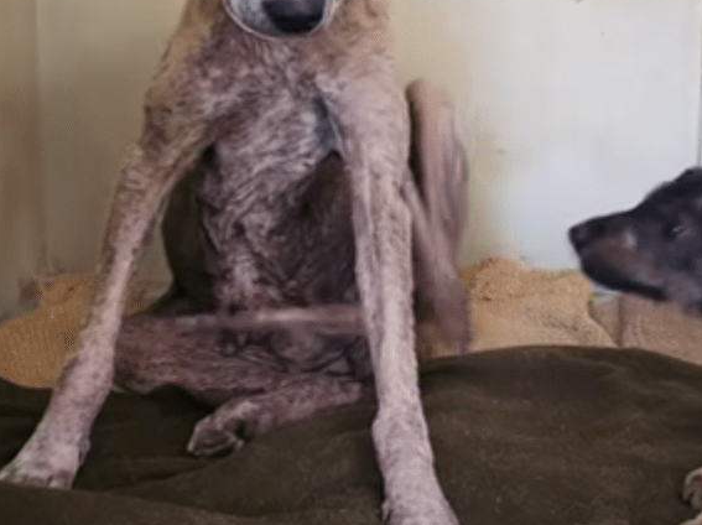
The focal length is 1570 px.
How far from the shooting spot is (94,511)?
178 cm

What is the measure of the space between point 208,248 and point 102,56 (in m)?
0.70

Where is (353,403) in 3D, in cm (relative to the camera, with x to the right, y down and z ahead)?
(0, 20, 219)

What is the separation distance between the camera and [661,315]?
8.51ft

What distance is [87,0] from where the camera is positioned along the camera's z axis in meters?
2.78

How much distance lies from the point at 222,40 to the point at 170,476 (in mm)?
564

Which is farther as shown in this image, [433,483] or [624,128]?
[624,128]

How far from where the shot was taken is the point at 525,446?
2.04 meters

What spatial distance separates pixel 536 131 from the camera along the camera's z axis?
2.76 meters

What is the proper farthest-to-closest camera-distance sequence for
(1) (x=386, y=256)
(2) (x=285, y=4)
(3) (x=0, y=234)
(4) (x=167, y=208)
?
(3) (x=0, y=234), (4) (x=167, y=208), (1) (x=386, y=256), (2) (x=285, y=4)

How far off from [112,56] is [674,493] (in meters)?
1.36

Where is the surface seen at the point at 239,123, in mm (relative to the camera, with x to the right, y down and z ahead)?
(-145, -182, 2037)

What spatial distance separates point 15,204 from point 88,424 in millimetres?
823

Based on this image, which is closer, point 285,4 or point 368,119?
point 285,4

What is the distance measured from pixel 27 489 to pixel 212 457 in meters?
0.33

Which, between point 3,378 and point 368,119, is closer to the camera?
point 368,119

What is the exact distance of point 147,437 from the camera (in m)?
2.16

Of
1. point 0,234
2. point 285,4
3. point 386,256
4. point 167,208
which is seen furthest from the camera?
point 0,234

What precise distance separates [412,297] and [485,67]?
0.78 m

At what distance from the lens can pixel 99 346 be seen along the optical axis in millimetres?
2051

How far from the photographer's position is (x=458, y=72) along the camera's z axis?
8.96 ft

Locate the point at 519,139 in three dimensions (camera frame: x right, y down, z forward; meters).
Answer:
(0.30, -0.22, 2.76)

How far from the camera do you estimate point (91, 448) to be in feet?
6.93
